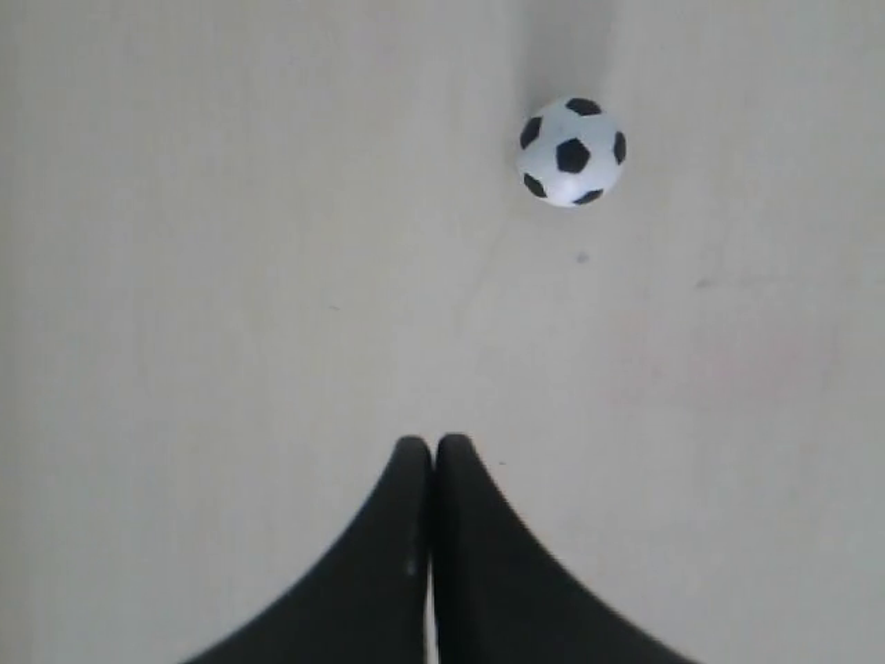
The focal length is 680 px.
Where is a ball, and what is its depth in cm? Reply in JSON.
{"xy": [571, 151], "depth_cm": 20.5}
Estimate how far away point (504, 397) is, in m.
0.260
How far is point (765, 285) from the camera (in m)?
0.265
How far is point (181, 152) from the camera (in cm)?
22.4
